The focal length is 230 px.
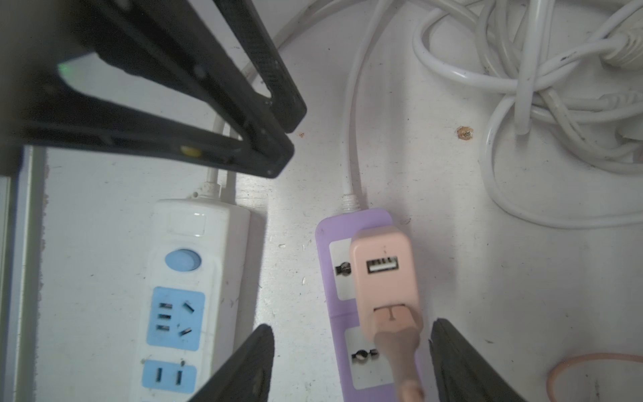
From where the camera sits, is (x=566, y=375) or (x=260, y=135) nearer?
(x=260, y=135)

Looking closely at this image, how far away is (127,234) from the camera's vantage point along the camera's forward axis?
0.17 metres

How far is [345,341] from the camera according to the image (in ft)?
0.43

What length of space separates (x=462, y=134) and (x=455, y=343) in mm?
142

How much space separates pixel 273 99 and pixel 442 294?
0.15 metres

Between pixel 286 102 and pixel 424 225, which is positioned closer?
pixel 286 102

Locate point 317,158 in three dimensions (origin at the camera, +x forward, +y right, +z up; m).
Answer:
(0.169, -0.020, 0.038)

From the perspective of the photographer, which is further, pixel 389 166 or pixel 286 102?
pixel 389 166

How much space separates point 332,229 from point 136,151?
0.302ft

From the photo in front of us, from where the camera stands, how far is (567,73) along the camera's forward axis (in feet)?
0.45

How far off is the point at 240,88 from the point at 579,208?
22.2 cm

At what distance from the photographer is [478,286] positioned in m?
0.16

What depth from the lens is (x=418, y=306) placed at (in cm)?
8.9

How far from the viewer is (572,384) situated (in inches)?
6.00

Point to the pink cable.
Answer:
(404,355)

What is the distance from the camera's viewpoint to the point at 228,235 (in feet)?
0.47

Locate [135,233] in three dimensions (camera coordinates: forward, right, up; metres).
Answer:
(0.170, -0.159, -0.016)

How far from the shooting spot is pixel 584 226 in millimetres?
157
